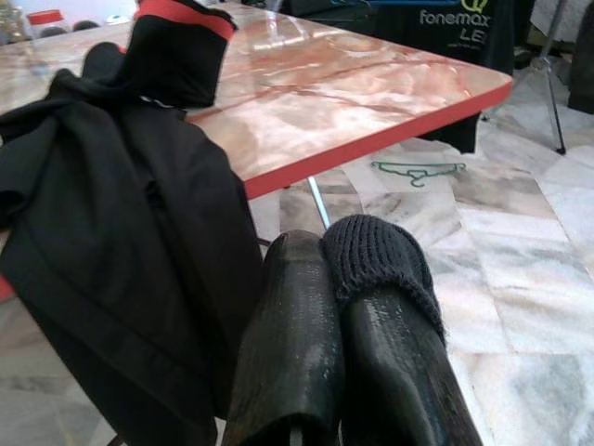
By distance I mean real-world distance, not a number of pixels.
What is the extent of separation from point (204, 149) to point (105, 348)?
15.5 centimetres

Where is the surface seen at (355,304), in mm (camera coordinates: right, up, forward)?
(9, -14, 61)

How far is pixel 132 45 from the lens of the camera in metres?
0.281

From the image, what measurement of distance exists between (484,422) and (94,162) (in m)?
0.894

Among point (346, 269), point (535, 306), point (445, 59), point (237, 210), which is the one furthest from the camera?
point (535, 306)

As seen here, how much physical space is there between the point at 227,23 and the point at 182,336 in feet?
0.890

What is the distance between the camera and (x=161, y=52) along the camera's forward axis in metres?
0.303

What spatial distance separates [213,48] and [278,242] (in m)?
0.311

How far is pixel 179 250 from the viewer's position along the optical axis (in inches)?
9.51

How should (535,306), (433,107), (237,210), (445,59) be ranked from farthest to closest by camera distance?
(535,306) > (445,59) > (433,107) > (237,210)

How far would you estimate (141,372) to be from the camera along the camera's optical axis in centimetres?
27.7

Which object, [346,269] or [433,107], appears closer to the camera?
[346,269]

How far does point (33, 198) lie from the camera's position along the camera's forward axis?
235 mm

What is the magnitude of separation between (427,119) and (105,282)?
0.280m

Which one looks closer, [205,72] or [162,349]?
[162,349]

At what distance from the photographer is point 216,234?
248 mm

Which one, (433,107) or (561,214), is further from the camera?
(561,214)

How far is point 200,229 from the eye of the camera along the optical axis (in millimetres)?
243

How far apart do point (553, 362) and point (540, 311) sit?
14.4 cm

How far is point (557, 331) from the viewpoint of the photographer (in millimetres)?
927

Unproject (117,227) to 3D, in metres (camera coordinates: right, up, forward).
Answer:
(-0.113, -0.004, 0.230)

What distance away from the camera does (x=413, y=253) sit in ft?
0.242

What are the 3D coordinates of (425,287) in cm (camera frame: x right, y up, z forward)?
(2.3, -1.2, 6.7)
